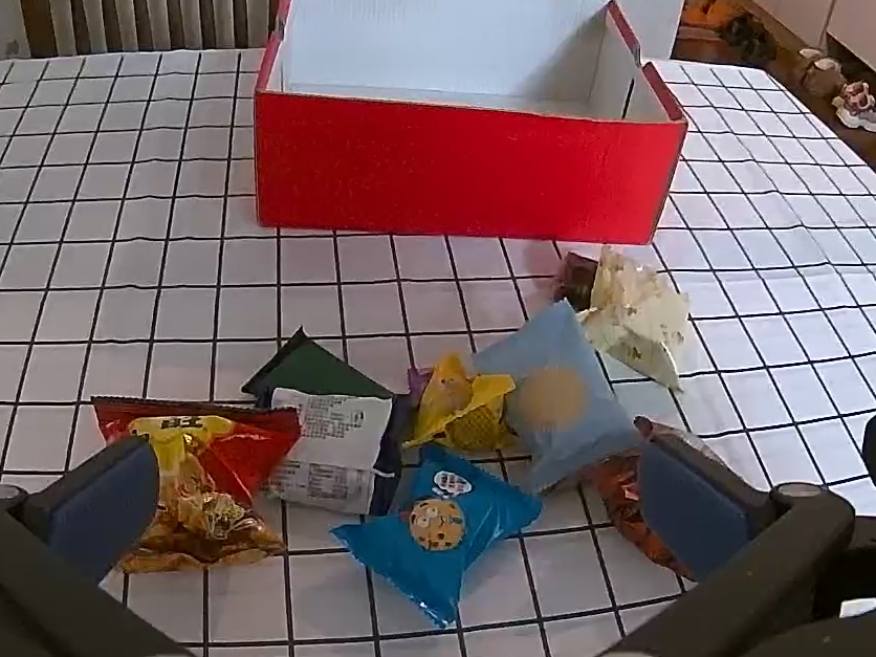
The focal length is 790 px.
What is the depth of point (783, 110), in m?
0.741
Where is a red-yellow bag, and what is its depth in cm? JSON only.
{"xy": [199, 481], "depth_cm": 32.1}
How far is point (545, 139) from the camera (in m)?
0.479
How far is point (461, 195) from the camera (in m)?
0.516
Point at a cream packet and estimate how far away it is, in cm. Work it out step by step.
Location: (639, 313)
Edges: (620, 363), (665, 275)
Span in the image = √((665 − 620)² + (363 − 275)²) = 99 px
Actual span ≈ 5.9 cm
Depth = focal length × actual span ÷ span in the image = 790 × 5.9 ÷ 99 = 47.1 cm
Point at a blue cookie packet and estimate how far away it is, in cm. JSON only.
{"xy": [437, 528], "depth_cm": 32.8}
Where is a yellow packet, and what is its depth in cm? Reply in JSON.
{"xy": [461, 402], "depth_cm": 38.2}
